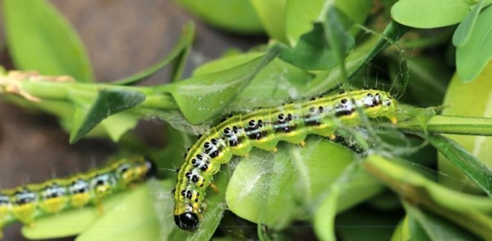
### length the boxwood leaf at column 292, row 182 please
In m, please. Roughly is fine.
0.02

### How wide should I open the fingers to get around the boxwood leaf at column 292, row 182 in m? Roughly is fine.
0.01

